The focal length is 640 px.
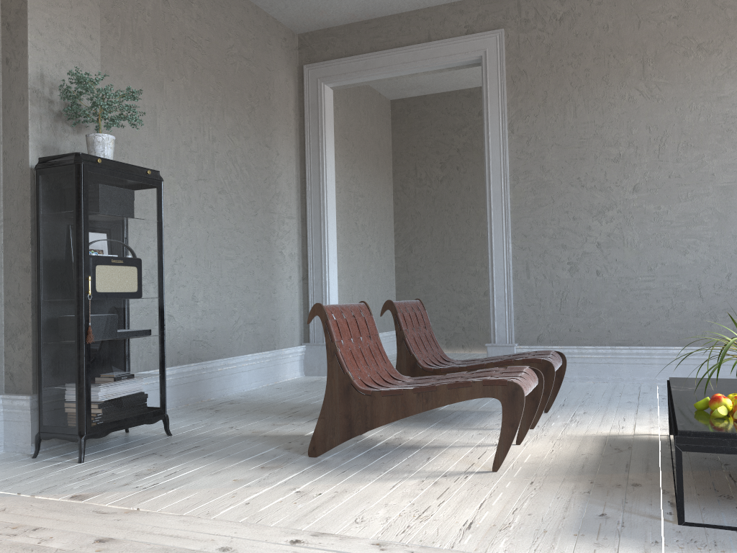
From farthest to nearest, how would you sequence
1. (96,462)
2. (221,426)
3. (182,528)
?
(221,426)
(96,462)
(182,528)

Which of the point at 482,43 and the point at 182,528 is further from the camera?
the point at 482,43

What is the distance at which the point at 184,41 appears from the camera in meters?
4.68

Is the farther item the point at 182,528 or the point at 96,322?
the point at 96,322

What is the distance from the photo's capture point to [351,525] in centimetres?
206

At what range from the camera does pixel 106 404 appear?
3.12 m

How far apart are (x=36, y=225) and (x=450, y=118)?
19.0 ft

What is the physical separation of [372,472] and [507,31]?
13.6 ft

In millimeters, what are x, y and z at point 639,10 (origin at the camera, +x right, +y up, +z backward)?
(1919, 2096, -5025)

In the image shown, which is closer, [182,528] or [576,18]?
[182,528]

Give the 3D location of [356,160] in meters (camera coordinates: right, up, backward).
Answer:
(-0.45, 1.34, -7.35)

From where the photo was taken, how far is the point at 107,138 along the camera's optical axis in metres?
3.29

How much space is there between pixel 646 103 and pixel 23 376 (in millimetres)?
4628

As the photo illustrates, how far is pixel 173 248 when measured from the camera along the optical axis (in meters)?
4.48

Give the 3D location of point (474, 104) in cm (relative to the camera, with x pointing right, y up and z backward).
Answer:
(98, 215, -794)

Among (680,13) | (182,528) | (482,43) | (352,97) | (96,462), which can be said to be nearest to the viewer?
(182,528)

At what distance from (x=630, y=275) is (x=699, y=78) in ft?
5.19

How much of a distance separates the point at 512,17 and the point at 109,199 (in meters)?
3.75

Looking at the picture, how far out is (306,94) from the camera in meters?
6.12

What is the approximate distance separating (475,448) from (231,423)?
5.16 feet

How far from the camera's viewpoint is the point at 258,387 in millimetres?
5311

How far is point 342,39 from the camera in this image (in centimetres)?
601

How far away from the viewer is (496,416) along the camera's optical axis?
12.5ft
